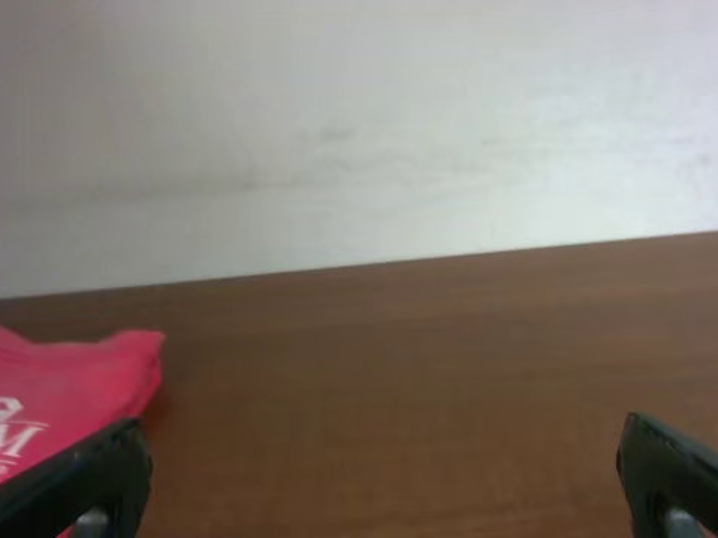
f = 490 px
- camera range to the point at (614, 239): 62.1 centimetres
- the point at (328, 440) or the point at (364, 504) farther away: The point at (328, 440)
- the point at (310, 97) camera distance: 56.1 centimetres
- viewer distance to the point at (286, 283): 61.5 centimetres
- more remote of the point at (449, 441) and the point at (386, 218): The point at (386, 218)
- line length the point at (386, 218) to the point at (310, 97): 17.1 centimetres
